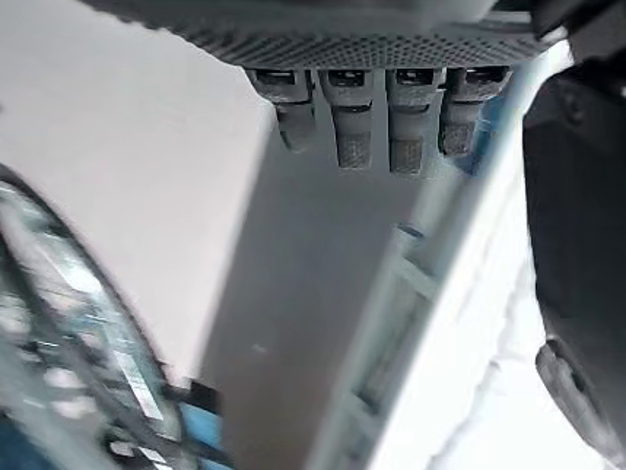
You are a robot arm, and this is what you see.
Which is nearer to the camera, would you say: point (x=597, y=158) or point (x=323, y=28)?
Point (x=597, y=158) is nearer.
how far away is point (x=545, y=44) from the camera in this shot
5.9 cm or so.
Could you estimate how far point (x=234, y=51) is from the camera?
Somewhere near 8.4 cm.
I need the actual distance from point (x=323, y=28) to point (x=302, y=8), not the on-screen one.
Around 0.6 cm, point to point.
Find the distance between point (x=260, y=21) and the camera.
I'd estimate 6.5 cm.
does point (x=302, y=8) sit further than 8.5 cm away from the lens
no
Next, the distance between point (x=545, y=44) and point (x=234, y=51).
Around 5.4 cm, point to point.
Compute the depth of point (x=456, y=57) in camera coordinates.
7.3 cm or so.
